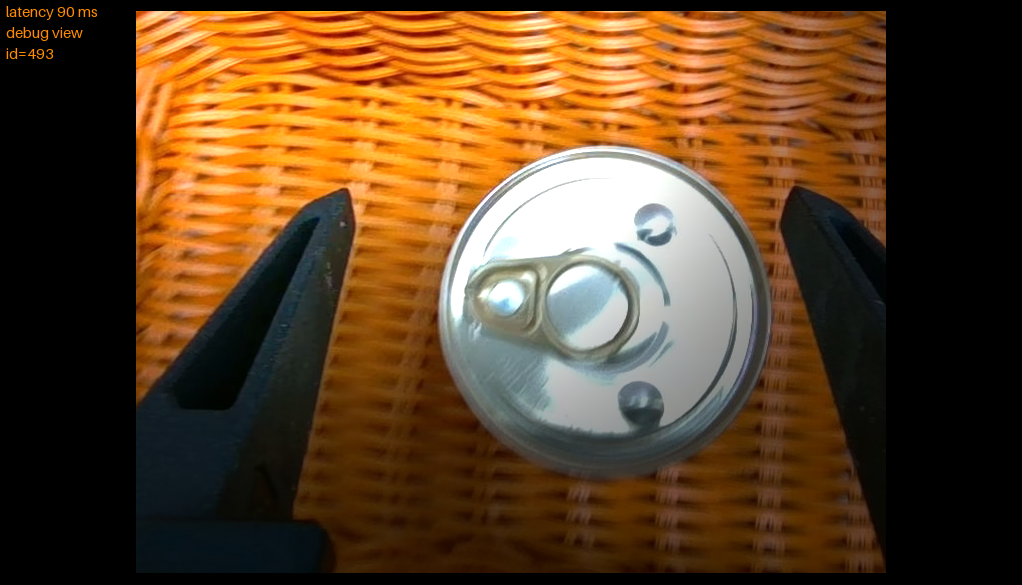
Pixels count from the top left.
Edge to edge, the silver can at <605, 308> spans 6.9 centimetres.
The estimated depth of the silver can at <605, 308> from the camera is 13.7 centimetres.
